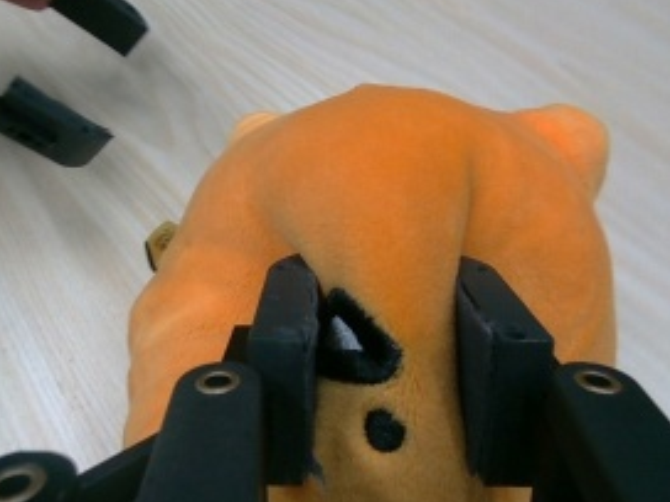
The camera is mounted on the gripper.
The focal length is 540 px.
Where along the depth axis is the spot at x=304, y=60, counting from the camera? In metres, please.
approximately 0.294 metres

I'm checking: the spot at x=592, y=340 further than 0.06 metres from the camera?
yes

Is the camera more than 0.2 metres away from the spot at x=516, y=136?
no

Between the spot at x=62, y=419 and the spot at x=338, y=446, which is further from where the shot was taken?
the spot at x=62, y=419

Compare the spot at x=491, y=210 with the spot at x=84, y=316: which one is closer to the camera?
the spot at x=491, y=210

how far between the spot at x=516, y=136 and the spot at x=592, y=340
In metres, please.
approximately 0.043 metres

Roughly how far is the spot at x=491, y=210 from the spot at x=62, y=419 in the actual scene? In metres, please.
approximately 0.177 metres

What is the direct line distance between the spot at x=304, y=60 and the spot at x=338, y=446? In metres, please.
approximately 0.252 metres

